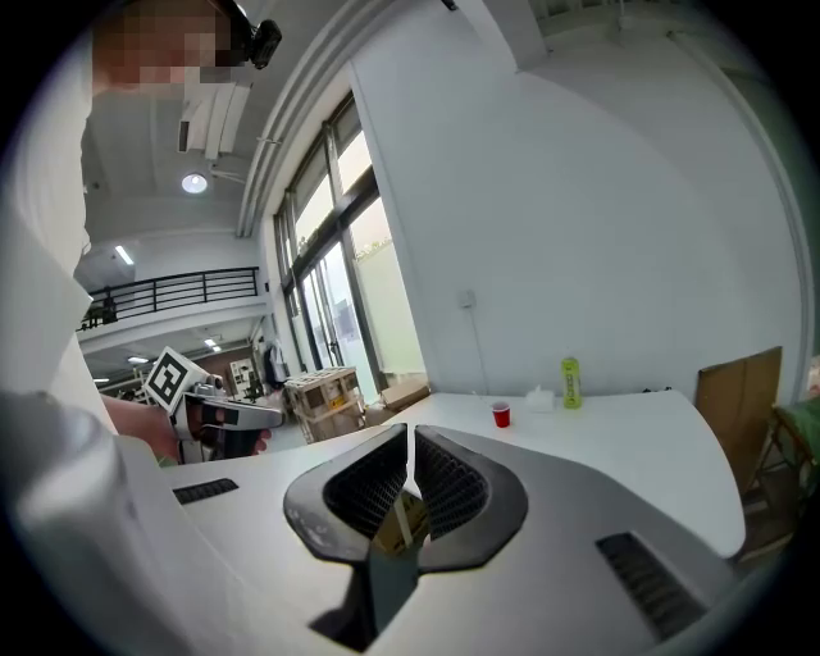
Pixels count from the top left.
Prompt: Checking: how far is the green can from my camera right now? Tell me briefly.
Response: Around 52.5 cm.

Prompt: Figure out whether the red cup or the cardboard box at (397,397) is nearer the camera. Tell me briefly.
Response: Looks like the red cup.

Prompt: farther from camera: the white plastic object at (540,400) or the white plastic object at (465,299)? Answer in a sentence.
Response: I think the white plastic object at (465,299).

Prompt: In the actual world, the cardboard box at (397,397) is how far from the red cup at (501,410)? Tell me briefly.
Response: Around 63.1 cm, point to point.

